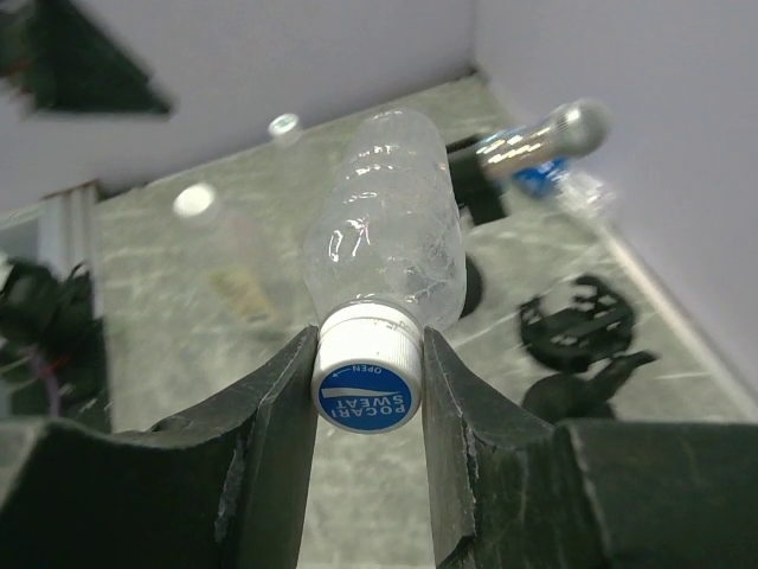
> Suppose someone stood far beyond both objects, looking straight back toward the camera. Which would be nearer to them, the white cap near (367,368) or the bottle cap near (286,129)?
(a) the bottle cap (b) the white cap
a
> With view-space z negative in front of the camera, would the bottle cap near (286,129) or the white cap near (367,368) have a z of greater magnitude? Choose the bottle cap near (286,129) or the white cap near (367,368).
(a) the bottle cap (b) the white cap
a
